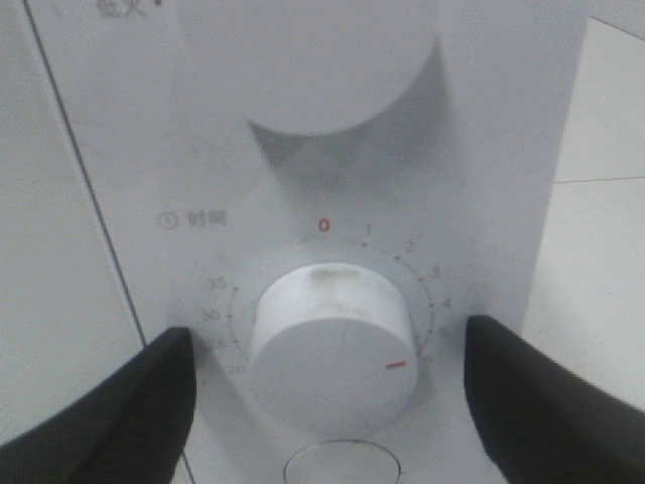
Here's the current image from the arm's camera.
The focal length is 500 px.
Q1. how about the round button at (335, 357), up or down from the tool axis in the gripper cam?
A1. Up

